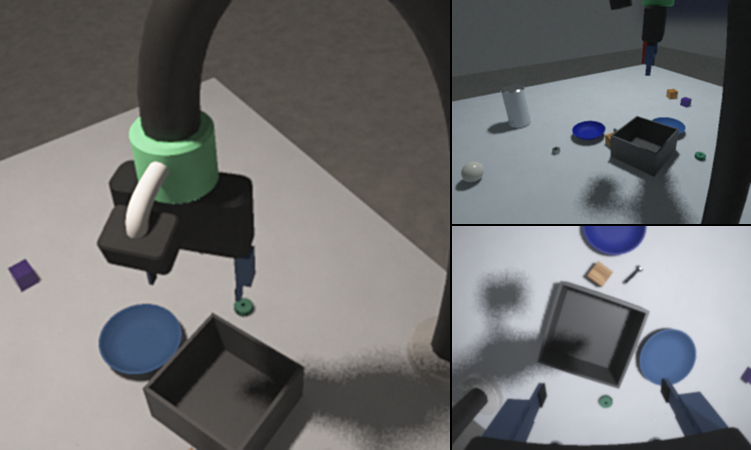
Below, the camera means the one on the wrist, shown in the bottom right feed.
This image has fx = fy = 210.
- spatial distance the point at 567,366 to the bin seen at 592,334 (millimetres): 68
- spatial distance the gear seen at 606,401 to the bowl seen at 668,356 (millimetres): 138
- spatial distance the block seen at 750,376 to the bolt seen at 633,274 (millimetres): 305
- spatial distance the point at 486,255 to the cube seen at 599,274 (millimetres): 205
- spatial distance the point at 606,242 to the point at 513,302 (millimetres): 180
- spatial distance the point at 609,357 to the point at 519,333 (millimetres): 160
